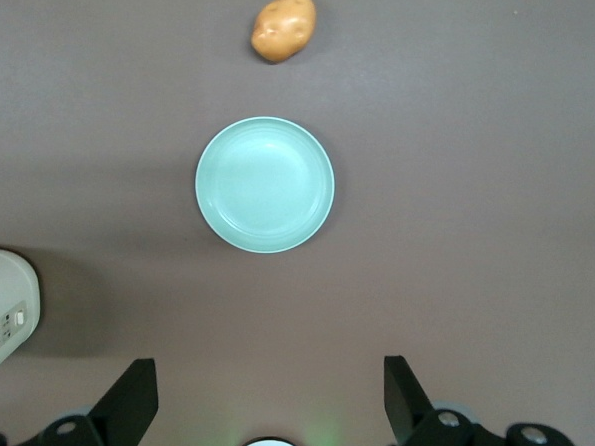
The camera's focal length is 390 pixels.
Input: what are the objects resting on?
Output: a plain grey surface
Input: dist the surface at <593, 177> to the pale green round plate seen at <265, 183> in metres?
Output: Approx. 0.509 metres.
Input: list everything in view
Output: A potato, a round turquoise plate, part of a white device at the left edge, two black gripper fingers, and a partly cut-off round pale item at the bottom edge.
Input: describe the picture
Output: A wrist camera view looking down at a grey surface with a light turquoise plate near the middle, a potato above it, a white device partly visible at left, and black gripper fingers at the bottom.
